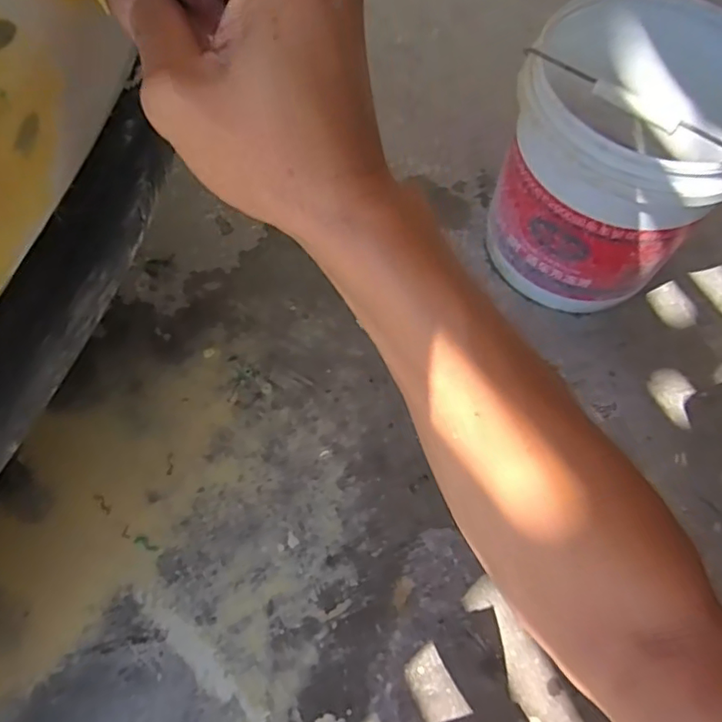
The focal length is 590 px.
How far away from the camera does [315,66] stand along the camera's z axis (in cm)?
19.8

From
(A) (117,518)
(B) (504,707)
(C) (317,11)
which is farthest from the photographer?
(A) (117,518)

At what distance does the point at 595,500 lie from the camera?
247 millimetres

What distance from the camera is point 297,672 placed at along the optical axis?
54.6cm

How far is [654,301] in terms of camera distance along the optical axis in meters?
0.770

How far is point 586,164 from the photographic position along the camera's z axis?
54.2 cm

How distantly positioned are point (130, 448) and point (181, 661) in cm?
21.9

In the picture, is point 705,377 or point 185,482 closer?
point 185,482

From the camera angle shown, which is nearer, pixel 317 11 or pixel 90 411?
pixel 317 11

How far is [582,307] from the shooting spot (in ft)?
2.412

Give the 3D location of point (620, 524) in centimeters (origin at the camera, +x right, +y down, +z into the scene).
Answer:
(11.0, 7.0, 24.9)

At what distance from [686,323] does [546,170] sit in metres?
0.315

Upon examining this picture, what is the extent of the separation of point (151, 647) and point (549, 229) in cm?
57.8

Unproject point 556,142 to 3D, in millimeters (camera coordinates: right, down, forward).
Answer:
(183, -204, 553)

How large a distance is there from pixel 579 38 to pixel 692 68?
141 millimetres

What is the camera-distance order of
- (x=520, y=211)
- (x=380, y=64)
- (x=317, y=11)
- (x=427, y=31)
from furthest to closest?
(x=427, y=31) → (x=380, y=64) → (x=520, y=211) → (x=317, y=11)

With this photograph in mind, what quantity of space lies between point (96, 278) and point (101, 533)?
1.166 ft

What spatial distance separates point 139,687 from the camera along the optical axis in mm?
533

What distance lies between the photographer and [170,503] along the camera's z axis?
2.010 ft

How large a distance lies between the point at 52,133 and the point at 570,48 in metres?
0.554

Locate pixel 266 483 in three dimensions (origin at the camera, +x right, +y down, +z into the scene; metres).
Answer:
(-0.099, 0.130, 0.627)

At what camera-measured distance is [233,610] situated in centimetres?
56.9

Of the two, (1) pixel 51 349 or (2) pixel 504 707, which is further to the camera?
(2) pixel 504 707
